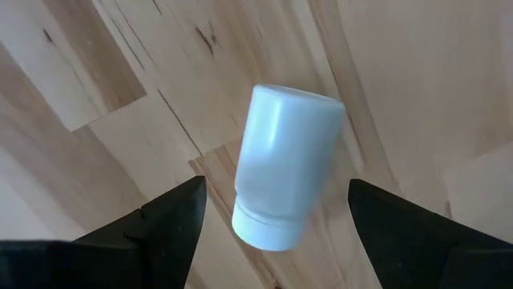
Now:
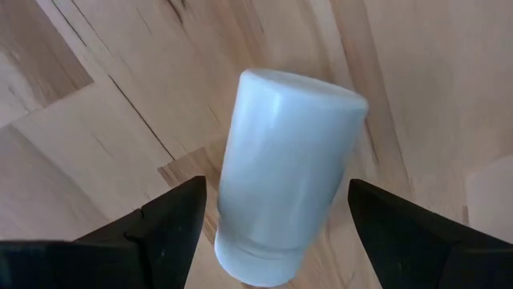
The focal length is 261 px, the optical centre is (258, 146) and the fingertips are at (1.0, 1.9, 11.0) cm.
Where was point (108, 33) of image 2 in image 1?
[160, 59]
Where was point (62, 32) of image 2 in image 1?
[128, 59]
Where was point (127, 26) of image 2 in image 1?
[173, 55]
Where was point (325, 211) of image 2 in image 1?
[319, 190]
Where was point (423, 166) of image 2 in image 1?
[406, 164]
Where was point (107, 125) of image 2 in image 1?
[153, 127]
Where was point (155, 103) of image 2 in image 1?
[190, 111]
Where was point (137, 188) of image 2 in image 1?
[171, 176]
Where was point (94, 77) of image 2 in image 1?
[147, 90]
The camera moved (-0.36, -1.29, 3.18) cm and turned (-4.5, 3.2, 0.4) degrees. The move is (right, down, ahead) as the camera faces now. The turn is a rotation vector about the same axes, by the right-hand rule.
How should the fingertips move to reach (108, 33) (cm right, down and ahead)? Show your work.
Same point in image 1: (160, 59)
Lens distortion: small
Corrected for the turn = (160, 59) rotated by (4.5, -3.2, -0.4) degrees = (139, 34)
Parallax in x = 139 - 108 = 31 px
Pixels from centre = 139 - 258 = -119 px
Depth = (focal length × move right - pixels from centre × move ahead) / parallax = (261 × (-0.36) - (-119) × 3.18) / 31 = (-93.96 - (-378.42)) / 31 = 284.46 / 31 = 9.2 cm
Right of the camera = (x - centre x) × depth / focal length = (108 - 258) × 9.2 / 261 = -5.3 cm
Down from the camera = (y - centre y) × depth / focal length = (33 - 146) × 9.2 / 261 = -4.0 cm
From the fingertips = (right, down, depth) - fingertips = (-5.3, -4.0, 9.2) - (1.0, 1.9, 11.0) = (-6.3, -5.9, -1.8) cm
If I closed now, would that point be between the fingertips? no
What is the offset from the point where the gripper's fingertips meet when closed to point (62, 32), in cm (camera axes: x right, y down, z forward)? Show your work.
Same point in image 1: (128, 59)
Lens distortion: small
Corrected for the turn = (128, 59) rotated by (4.5, -3.2, -0.4) degrees = (104, 33)
Parallax in x = 104 - 62 = 42 px
Pixels from centre = 104 - 258 = -154 px
Depth = (focal length × move right - pixels from centre × move ahead) / parallax = (261 × (-0.36) - (-154) × 3.18) / 42 = (-93.96 - (-489.72)) / 42 = 395.76 / 42 = 9.4 cm
Right of the camera = (x - centre x) × depth / focal length = (62 - 258) × 9.4 / 261 = -7.1 cm
Down from the camera = (y - centre y) × depth / focal length = (32 - 146) × 9.4 / 261 = -4.1 cm
From the fingertips = (right, down, depth) - fingertips = (-7.1, -4.1, 9.4) - (1.0, 1.9, 11.0) = (-8.1, -6.0, -1.6) cm
If I closed now, would that point be between the fingertips? no
